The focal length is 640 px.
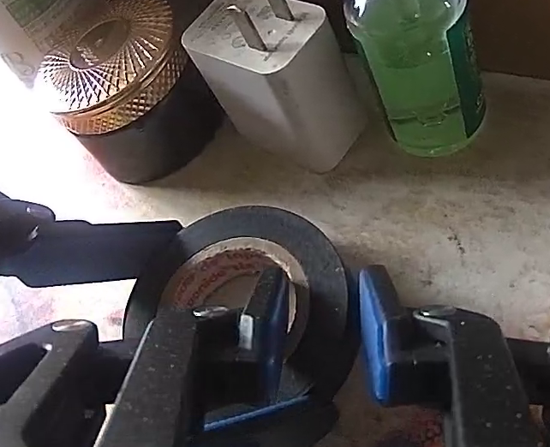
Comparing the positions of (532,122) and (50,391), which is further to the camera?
(532,122)

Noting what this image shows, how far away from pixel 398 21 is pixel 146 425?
0.388 feet

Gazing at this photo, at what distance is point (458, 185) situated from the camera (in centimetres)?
18.5

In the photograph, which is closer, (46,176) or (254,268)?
(254,268)

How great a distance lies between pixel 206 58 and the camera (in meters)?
0.18

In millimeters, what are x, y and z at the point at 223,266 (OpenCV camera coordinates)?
(-14, 11, 169)

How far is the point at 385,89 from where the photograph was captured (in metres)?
0.17

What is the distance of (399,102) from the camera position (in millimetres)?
174

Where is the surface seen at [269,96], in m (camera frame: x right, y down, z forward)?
(-0.002, -0.036, 0.179)

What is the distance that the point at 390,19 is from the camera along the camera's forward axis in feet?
0.50

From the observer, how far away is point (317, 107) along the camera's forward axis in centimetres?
18.5

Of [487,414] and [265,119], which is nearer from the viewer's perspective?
[487,414]

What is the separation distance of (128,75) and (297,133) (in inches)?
2.27

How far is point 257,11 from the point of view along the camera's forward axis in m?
0.18

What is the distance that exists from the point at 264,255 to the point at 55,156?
139 millimetres

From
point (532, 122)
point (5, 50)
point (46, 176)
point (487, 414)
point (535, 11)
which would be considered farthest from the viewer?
point (46, 176)

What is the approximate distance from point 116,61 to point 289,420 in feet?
0.42

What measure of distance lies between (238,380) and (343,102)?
11.4 cm

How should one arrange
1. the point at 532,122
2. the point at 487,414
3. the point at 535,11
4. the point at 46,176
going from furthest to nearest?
1. the point at 46,176
2. the point at 532,122
3. the point at 535,11
4. the point at 487,414

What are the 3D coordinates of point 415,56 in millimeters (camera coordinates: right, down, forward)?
(36, -43, 158)

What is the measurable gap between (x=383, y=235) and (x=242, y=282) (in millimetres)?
45

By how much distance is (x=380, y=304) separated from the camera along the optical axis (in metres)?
0.11

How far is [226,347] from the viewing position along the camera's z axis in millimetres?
104
